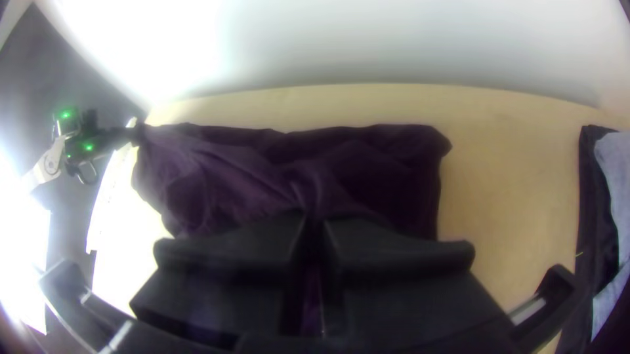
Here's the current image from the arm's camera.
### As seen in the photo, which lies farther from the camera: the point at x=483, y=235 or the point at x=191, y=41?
Between the point at x=483, y=235 and the point at x=191, y=41, the one lying at greater depth is the point at x=191, y=41.

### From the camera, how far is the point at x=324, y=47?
From the lens, the point at x=324, y=47 is about 36.9 centimeters away.

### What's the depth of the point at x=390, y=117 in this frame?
The scene depth at the point at x=390, y=117 is 23.4 centimeters.

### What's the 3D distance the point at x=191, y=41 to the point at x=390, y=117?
The 3D distance between the point at x=191, y=41 and the point at x=390, y=117 comes to 49.3 centimeters.

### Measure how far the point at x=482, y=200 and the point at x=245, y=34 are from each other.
As the crow flies, the point at x=482, y=200 to the point at x=245, y=34 is 45.8 centimeters.

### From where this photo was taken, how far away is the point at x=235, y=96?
The point at x=235, y=96 appears at a camera distance of 38.2 centimeters.

